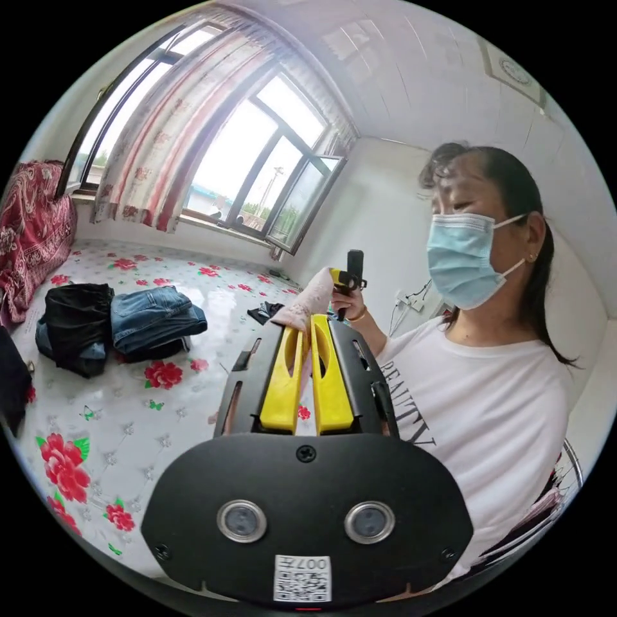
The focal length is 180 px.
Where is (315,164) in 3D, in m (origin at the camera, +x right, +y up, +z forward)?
(0.056, 1.811, 1.771)

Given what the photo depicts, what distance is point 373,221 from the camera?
70.20 inches

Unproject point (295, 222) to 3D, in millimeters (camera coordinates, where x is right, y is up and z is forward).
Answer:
(-197, 1126, 2072)

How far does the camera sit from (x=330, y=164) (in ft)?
5.664

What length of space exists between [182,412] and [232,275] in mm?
1322

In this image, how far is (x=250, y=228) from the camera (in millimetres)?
1914

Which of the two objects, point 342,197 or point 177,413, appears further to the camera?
point 342,197

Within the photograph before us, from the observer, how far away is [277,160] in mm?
1553

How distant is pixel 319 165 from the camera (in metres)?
1.785

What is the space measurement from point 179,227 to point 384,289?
2.041 m

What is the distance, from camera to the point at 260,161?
142.2 cm

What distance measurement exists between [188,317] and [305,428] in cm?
58.3

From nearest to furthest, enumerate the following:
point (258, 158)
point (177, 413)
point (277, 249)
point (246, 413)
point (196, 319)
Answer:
point (246, 413), point (177, 413), point (196, 319), point (258, 158), point (277, 249)

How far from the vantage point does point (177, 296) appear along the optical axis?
0.532 m

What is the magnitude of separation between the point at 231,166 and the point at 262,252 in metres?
1.015

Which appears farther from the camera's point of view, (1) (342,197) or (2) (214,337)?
(1) (342,197)

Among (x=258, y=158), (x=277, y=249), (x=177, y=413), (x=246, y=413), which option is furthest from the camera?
(x=277, y=249)

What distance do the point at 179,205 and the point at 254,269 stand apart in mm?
1081

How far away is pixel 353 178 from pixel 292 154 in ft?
2.538

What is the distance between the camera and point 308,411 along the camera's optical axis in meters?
0.656

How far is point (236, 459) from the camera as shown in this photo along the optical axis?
42mm

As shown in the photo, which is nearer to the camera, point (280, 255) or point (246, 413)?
point (246, 413)

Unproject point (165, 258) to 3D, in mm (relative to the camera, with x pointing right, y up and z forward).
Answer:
(-1121, 426, 1090)
